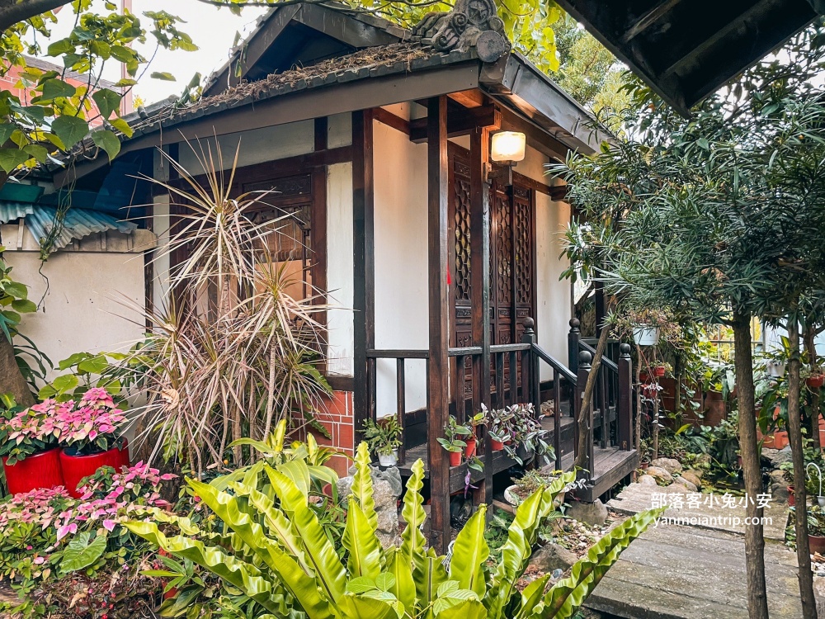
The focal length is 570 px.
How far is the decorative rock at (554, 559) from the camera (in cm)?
384.8
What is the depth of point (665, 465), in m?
6.246
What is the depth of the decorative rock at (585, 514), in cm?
453.5
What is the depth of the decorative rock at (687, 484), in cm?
587.9
